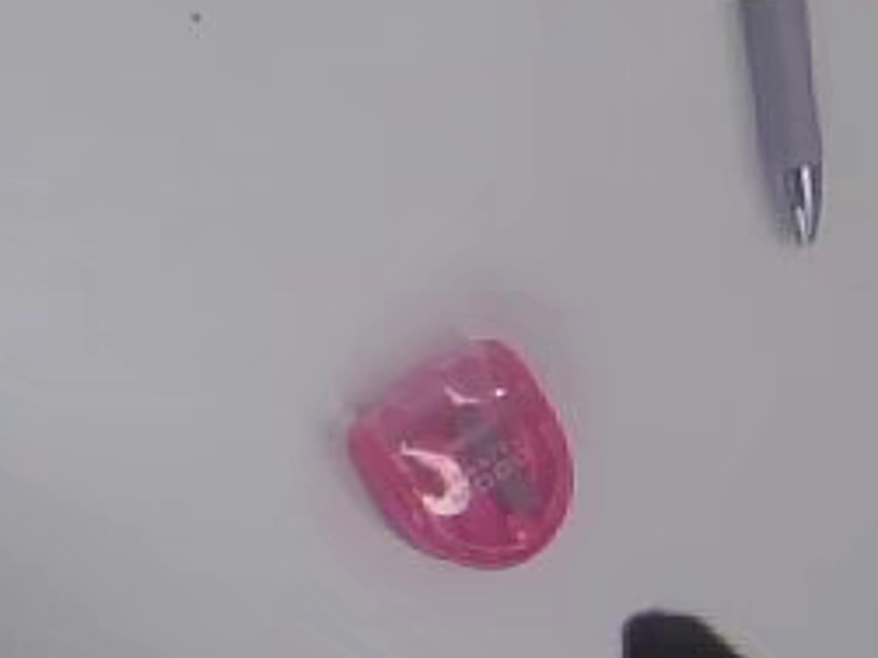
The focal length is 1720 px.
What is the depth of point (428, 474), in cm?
32.4
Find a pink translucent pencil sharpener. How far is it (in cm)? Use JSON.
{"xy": [463, 449], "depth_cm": 32.5}
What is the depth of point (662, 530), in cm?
35.3
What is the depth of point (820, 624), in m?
0.362
